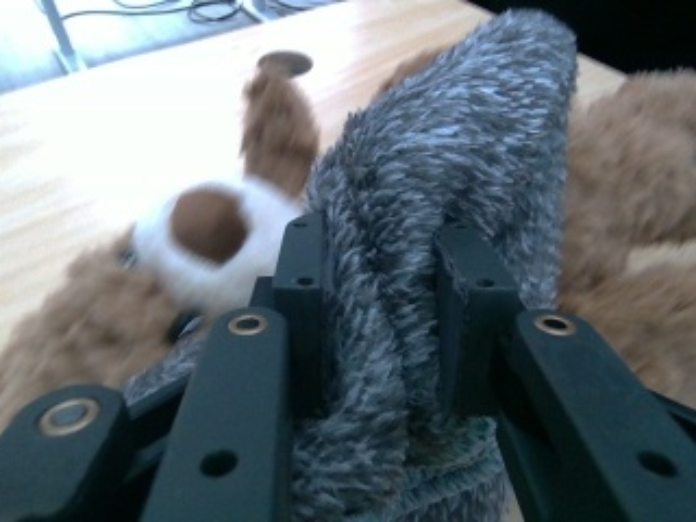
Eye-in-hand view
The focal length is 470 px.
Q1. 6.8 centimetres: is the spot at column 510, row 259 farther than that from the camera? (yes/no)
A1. yes

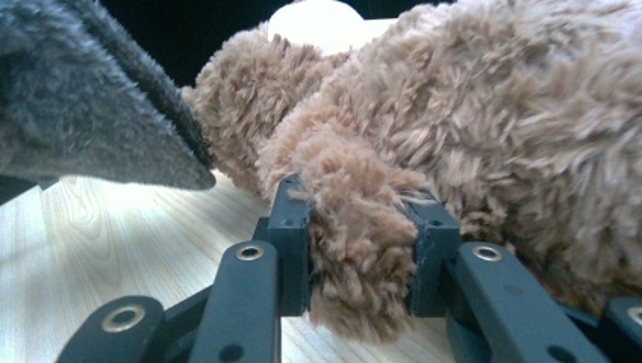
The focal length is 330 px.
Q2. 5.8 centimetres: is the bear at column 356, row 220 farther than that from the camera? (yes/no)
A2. yes

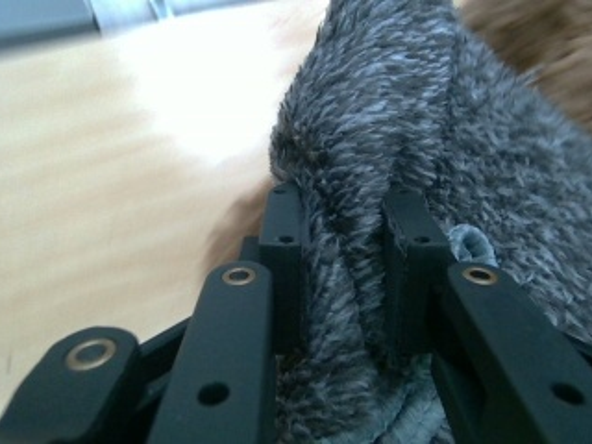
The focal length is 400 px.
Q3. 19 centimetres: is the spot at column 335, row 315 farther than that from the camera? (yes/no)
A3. no

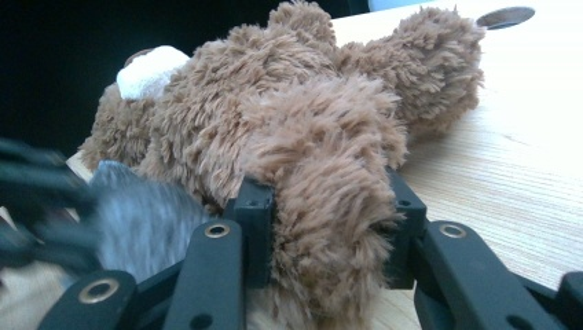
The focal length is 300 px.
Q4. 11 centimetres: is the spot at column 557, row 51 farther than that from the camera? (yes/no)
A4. yes

